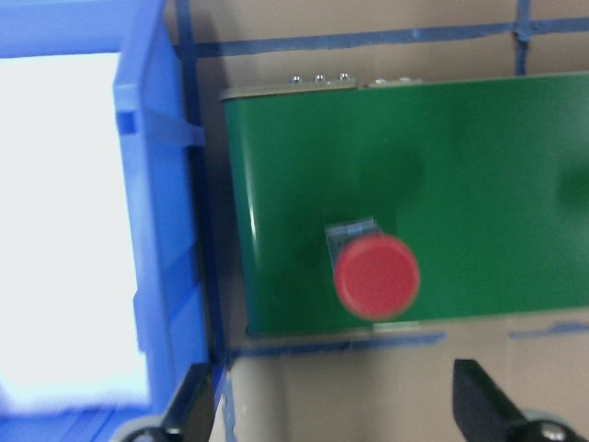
How far off are the gripper fingertips from the red button? Measure in inches. Digits only.
=> 2.6
